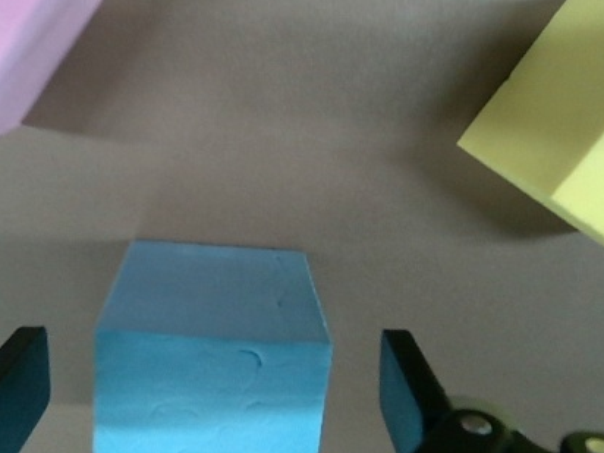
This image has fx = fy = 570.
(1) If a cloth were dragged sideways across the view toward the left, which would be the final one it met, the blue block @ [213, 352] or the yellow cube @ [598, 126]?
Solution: The blue block.
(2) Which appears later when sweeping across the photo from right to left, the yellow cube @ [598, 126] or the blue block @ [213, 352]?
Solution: The blue block.
